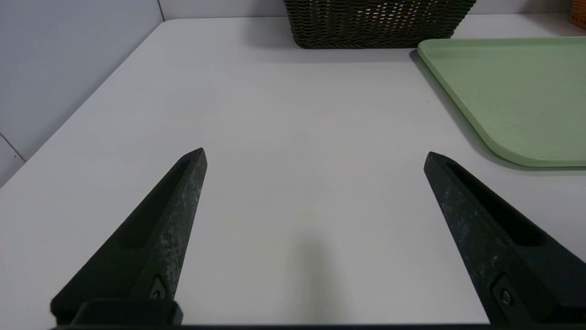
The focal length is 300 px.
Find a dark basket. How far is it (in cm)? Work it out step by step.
Location: (332, 23)
Edges: (290, 24), (458, 24)
Apparent span = 458 - 290 = 168 px
True span ≈ 24.1 cm
Distance from the camera = focal length · true span / apparent span = 300 · 24.1 / 168 = 43.0 cm
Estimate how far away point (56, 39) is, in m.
0.315
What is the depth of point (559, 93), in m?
0.331
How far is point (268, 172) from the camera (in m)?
0.253
